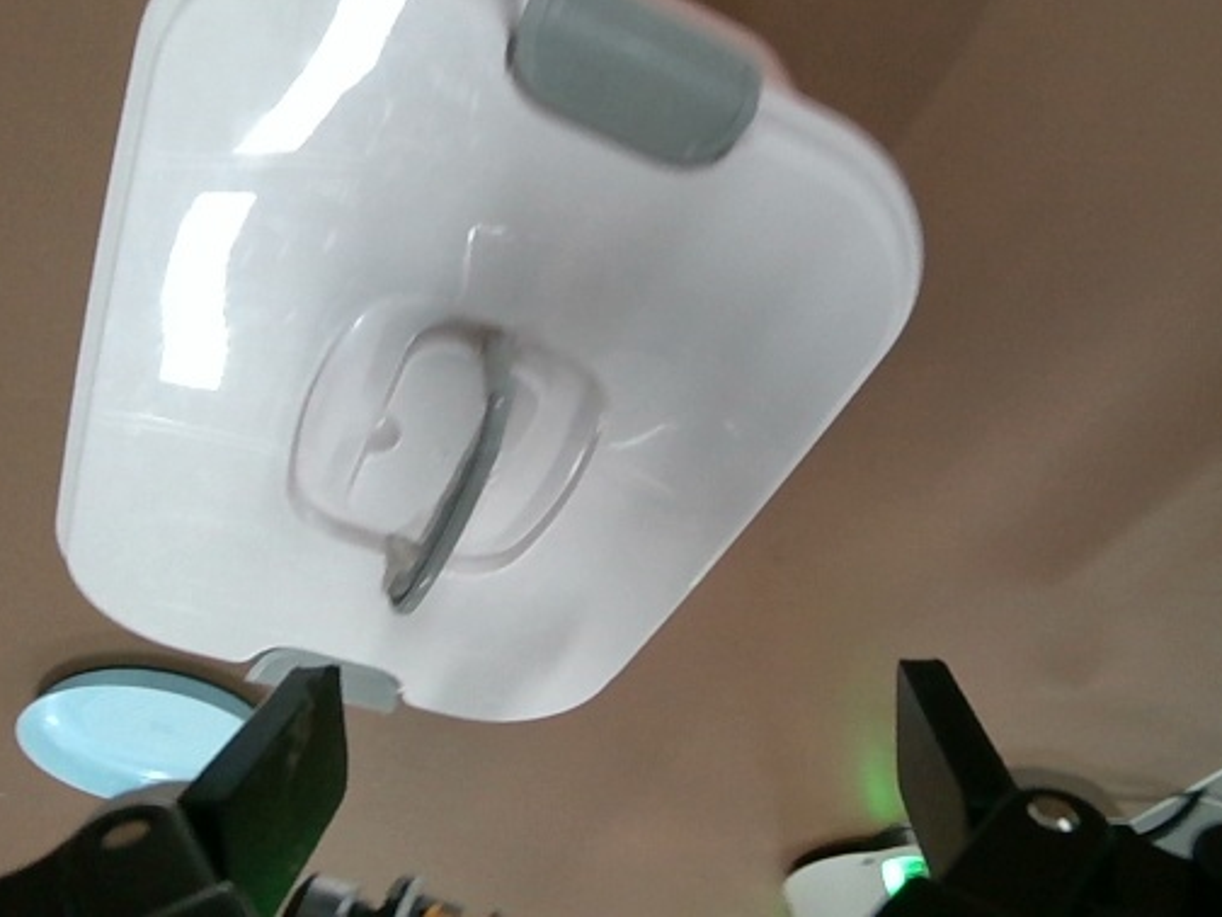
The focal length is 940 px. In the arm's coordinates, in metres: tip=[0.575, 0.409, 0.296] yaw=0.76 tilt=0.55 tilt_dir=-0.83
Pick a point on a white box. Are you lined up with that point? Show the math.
White box: at (629, 263)
Spot straight below the gripper: (642, 240)
Gap right in the image ≈ -0.004 m
Gap up in the image ≈ -0.009 m
Image right, in the arm's axes = (cos(yaw), sin(yaw)) = (cos(0.76), sin(0.76)) = (0.725, 0.689)
Image up, in the arm's axes = (-sin(yaw), cos(yaw)) = (-0.689, 0.725)
Move = gap right × image right + gap up × image up = -0.004 × (0.725, 0.689) + (-0.009) × (-0.689, 0.725) = (0.003, -0.009) m
New position = tip + move = (0.575, 0.409) + (0.003, -0.009) = (0.578, 0.400) m
Distance to move = √(0.003² + (-0.009)²) = 0.009 m
Lined up (within 0.02 m)? 0.009 < 0.02, so yes
